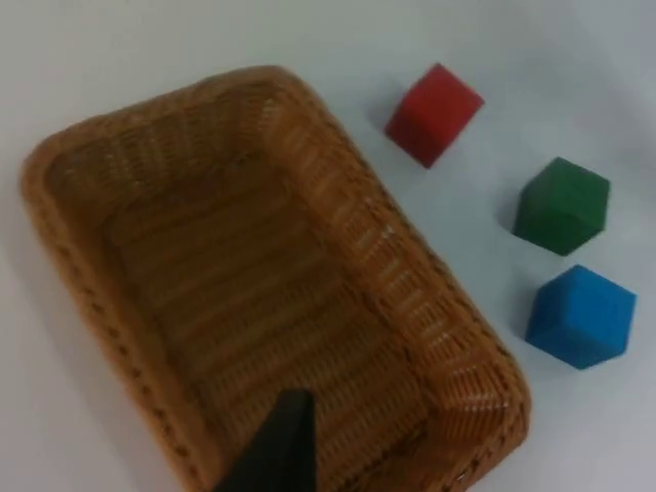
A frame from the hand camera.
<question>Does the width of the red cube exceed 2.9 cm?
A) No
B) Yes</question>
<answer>B)</answer>
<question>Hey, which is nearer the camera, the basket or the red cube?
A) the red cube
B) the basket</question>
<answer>B)</answer>
